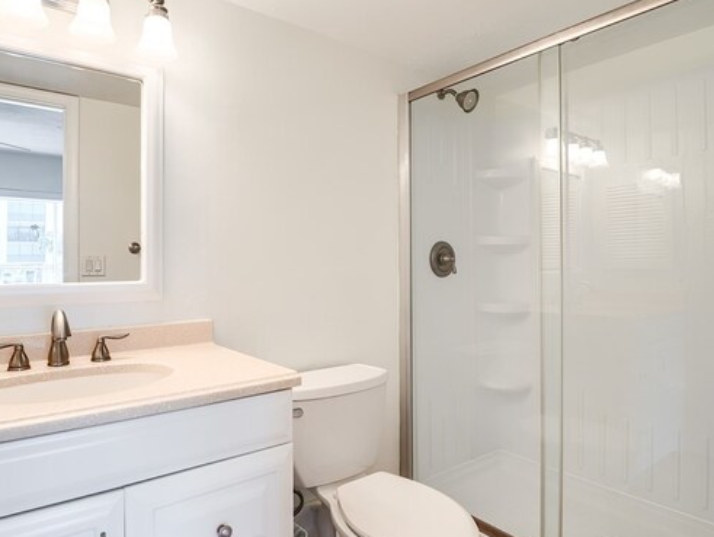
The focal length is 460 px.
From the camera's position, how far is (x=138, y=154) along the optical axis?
1.39m

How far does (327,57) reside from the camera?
6.16ft

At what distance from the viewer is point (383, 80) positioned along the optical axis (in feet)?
6.86

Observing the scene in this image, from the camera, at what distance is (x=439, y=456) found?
2166mm

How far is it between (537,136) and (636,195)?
1.43 ft

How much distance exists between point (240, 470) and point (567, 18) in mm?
1954

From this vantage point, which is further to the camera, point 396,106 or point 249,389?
point 396,106

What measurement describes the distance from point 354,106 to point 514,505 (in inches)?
70.9

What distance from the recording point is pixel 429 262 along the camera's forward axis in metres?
2.21

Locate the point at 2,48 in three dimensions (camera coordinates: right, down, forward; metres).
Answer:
(-0.96, -0.59, 1.17)

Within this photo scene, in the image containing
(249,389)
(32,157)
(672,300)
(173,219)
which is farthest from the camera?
(672,300)

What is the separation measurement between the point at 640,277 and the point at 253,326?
1479mm

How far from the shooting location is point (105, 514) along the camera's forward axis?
0.84 meters

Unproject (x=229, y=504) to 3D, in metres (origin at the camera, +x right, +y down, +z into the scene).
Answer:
(-0.28, 0.52, 1.00)

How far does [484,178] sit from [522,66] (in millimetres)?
478

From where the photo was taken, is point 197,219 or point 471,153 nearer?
point 197,219

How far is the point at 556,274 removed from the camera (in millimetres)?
1906

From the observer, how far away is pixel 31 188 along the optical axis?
122 centimetres

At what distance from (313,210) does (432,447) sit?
1.23 meters

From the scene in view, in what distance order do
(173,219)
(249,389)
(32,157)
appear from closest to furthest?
(249,389) → (32,157) → (173,219)

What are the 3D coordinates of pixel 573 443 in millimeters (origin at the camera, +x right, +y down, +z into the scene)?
(856, 695, 1911)

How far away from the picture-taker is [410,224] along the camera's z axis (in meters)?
2.15

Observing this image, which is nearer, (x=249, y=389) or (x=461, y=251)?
(x=249, y=389)
